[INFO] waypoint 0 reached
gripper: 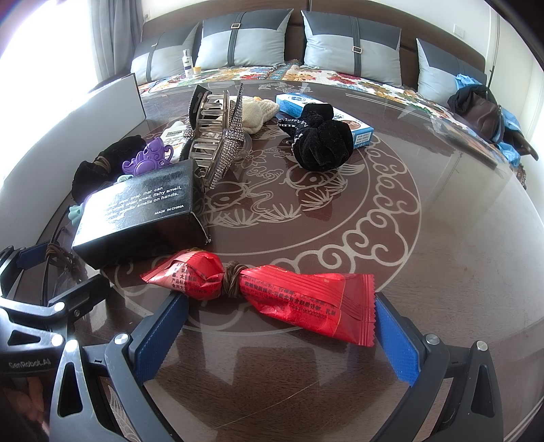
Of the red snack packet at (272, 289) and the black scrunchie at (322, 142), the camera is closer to the red snack packet.
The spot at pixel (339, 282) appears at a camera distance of ninety-four millimetres.
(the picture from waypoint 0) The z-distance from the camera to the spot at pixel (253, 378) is eighty-nine millimetres.
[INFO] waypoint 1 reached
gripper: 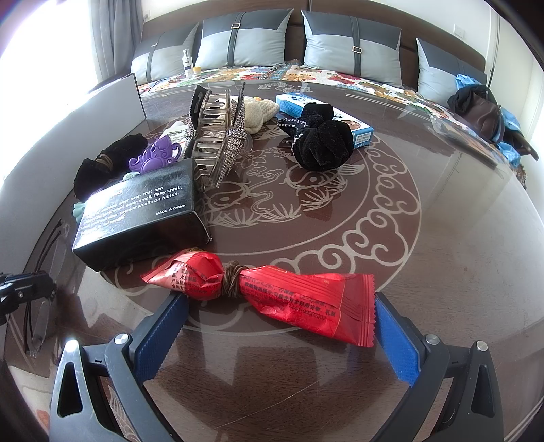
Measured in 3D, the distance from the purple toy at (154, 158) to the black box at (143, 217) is seventy-four millimetres.
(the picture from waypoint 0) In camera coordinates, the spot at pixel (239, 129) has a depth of one hundred fifty-one millimetres.
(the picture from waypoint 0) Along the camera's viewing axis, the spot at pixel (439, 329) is ninety-six millimetres out.
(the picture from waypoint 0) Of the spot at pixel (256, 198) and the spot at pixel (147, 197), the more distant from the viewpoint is the spot at pixel (256, 198).
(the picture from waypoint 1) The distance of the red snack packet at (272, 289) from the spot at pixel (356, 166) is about one hundred fifty-eight millimetres.
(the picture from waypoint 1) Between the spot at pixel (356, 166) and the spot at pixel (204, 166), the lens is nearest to the spot at pixel (204, 166).
